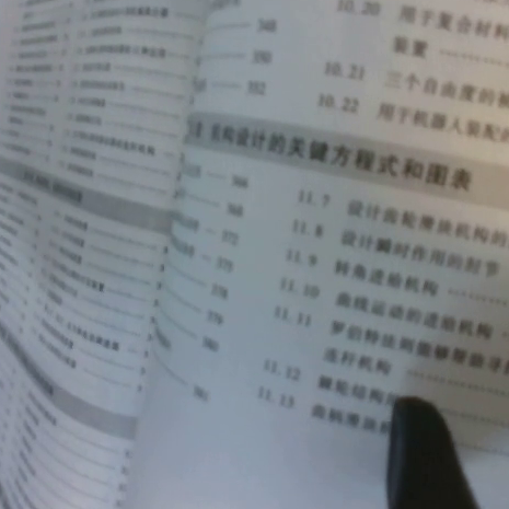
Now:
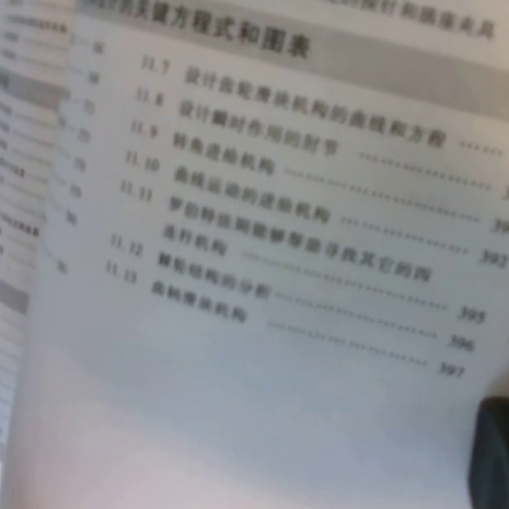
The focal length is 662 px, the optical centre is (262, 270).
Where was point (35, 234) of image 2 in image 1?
[115, 349]
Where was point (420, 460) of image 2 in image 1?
out of view
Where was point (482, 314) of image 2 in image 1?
out of view
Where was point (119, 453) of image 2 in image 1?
out of view
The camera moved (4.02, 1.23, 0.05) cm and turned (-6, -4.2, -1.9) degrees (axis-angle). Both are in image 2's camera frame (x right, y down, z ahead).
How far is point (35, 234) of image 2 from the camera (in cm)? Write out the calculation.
In image 1: (115, 349)
Lens distortion: small
With the camera's turn undone = (115, 349) rotated by (6, 4.2, 1.9) degrees = (165, 275)
Parallax in x = 165 − 35 = 130 px
Pixels from centre = 165 − 262 = -97 px
Depth = (focal length × move right − pixels from centre × move ahead) / parallax = (662 × 4.02 − (-97) × 0.05) / 130 = (2661.24 − (-4.85)) / 130 = 2666.09 / 130 = 20.5 cm
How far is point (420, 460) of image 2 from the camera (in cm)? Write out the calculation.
In image 1: out of view, so can't triangulate
Depth by eye ≈ 12.8 cm
